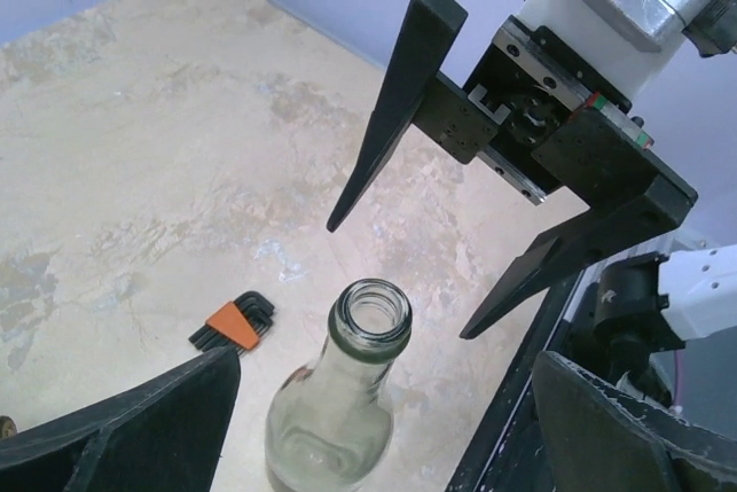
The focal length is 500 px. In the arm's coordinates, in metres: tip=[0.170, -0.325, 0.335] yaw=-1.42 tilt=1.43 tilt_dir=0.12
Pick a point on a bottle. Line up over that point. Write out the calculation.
Bottle: pixel (330, 410)
Spot straight below the gripper: (327, 487)
Error right in the image ≈ -0.007 m
Error up in the image ≈ 0.020 m
Image right, in the arm's axes = (cos(yaw), sin(yaw)) = (cos(-1.42), sin(-1.42)) = (0.150, -0.989)
Image up, in the arm's axes = (-sin(yaw), cos(yaw)) = (0.989, 0.150)
Move = error right * image right + error up * image up = -0.007 * (0.150, -0.989) + 0.020 * (0.989, 0.150) = (0.019, 0.010) m
Goal = tip + move = (0.170, -0.325) + (0.019, 0.010) = (0.189, -0.315) m
Distance to move = sqrt(0.019^2 + 0.010^2) = 0.021 m
Lined up before moving (within 0.02 m)? 0.021 >= 0.02, so no
